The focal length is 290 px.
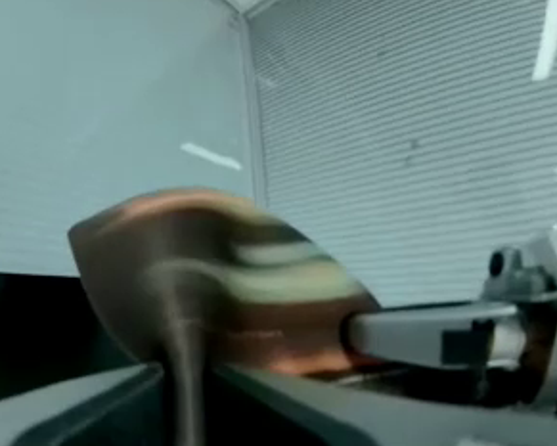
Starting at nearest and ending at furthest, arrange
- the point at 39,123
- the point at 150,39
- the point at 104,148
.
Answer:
1. the point at 39,123
2. the point at 104,148
3. the point at 150,39

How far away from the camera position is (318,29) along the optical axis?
93.9cm

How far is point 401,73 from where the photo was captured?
0.798 m

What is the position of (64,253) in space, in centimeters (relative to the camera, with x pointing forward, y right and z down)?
(39.3, -35.5, 5.4)

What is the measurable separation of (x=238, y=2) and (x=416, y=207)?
1.069 meters

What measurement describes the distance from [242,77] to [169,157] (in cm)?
55.5

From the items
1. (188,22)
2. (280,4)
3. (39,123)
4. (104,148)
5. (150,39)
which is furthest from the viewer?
(280,4)

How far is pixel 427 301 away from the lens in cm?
70.1

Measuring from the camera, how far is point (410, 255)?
2.422 feet

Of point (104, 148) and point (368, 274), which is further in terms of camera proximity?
point (368, 274)

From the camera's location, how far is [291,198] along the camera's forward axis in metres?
0.916

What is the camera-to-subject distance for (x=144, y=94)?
60.5 cm

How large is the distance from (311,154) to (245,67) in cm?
45.7

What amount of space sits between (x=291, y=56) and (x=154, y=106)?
0.586 meters

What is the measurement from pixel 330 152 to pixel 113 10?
71.0 centimetres

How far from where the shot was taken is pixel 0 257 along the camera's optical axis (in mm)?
297

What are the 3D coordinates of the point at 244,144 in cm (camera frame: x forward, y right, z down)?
(94.7, -10.5, -26.0)

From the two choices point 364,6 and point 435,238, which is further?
point 364,6

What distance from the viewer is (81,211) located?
1.422 feet

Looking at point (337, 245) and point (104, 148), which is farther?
point (337, 245)

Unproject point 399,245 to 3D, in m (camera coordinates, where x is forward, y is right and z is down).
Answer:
(0.755, 0.303, 0.056)

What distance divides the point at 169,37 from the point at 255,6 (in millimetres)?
559

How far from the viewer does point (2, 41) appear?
0.313m
